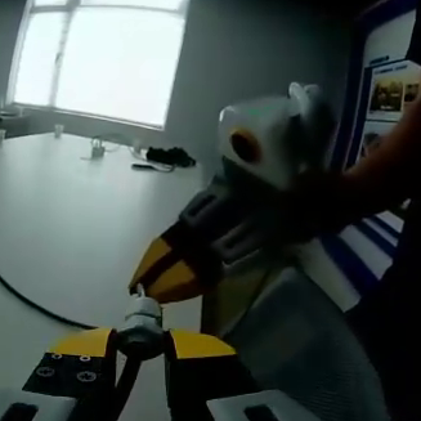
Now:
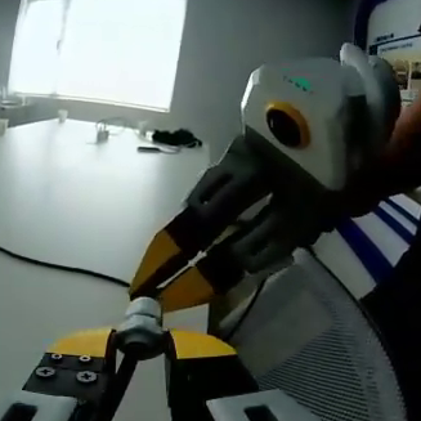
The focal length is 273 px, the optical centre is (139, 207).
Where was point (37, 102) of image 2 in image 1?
[35, 114]
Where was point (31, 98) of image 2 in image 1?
[29, 110]
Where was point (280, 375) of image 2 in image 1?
[269, 386]
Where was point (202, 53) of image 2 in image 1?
[199, 73]
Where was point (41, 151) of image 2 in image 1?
[37, 164]
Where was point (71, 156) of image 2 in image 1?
[67, 170]
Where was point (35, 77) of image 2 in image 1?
[33, 89]
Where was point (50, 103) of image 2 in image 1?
[47, 116]
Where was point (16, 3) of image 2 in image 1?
[18, 12]
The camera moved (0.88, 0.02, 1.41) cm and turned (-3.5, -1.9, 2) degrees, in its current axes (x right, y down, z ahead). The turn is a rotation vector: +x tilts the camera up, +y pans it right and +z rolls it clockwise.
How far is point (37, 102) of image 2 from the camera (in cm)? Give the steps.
In image 1: (35, 114)
Lens distortion: too large to triangulate
Estimated depth ≈ 272.3 cm
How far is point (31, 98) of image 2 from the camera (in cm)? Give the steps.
In image 1: (29, 110)
Lens distortion: too large to triangulate
Estimated depth ≈ 273.4 cm
